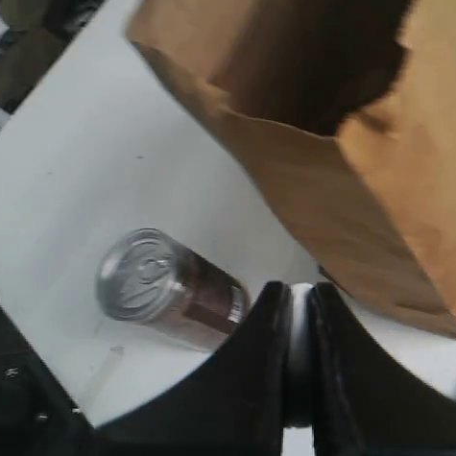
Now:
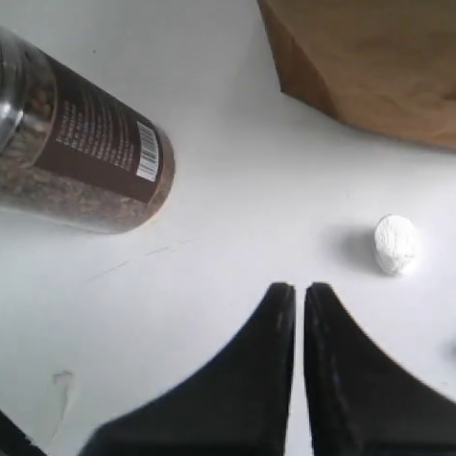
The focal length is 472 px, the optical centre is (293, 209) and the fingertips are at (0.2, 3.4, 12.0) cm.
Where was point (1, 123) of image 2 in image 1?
[174, 293]
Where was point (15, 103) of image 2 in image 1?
[181, 283]
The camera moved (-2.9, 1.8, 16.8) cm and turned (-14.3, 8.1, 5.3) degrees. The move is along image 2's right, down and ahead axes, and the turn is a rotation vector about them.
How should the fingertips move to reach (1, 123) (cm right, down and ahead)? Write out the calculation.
In image 1: (174, 293)
Lens distortion: small
With the camera's turn undone = (174, 293) rotated by (14.3, -8.1, -5.3) degrees = (105, 189)
Shift in x = 105 − 1 = 104 px
Pixels from centre = 105 − 293 = -188 px
Depth = (focal length × move right − pixels from centre × move ahead) ÷ shift = (472 × (-2.9) − (-188) × 16.8) ÷ 104 = (-1368.8 − (-3158.4)) ÷ 104 = 1789.6 ÷ 104 = 17.2 cm
Right of the camera = (x − centre x) × depth ÷ focal length = (1 − 293) × 17.2 ÷ 472 = -10.6 cm
Down from the camera = (y − centre y) × depth ÷ focal length = (123 − 209) × 17.2 ÷ 472 = -3.1 cm
Offset = (right, down, depth) − fingertips = (-10.6, -3.1, 17.2) − (0.2, 3.4, 12.0) = (-10.8, -6.5, 5.2) cm
Between the fingers? no
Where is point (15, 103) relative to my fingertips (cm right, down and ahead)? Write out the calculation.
In image 1: (181, 283)
Lens distortion: small
With the camera's turn undone = (181, 283) rotated by (14.3, -8.1, -5.3) degrees = (111, 179)
Shift in x = 111 − 15 = 96 px
Pixels from centre = 111 − 293 = -182 px
Depth = (focal length × move right − pixels from centre × move ahead) ÷ shift = (472 × (-2.9) − (-182) × 16.8) ÷ 96 = (-1368.8 − (-3057.6)) ÷ 96 = 1688.8 ÷ 96 = 17.6 cm
Right of the camera ≈ -10.2 cm
Down from the camera ≈ -3.9 cm
Offset = (right, down, depth) − fingertips = (-10.2, -3.9, 17.6) − (0.2, 3.4, 12.0) = (-10.4, -7.3, 5.6) cm
Between the fingers? no
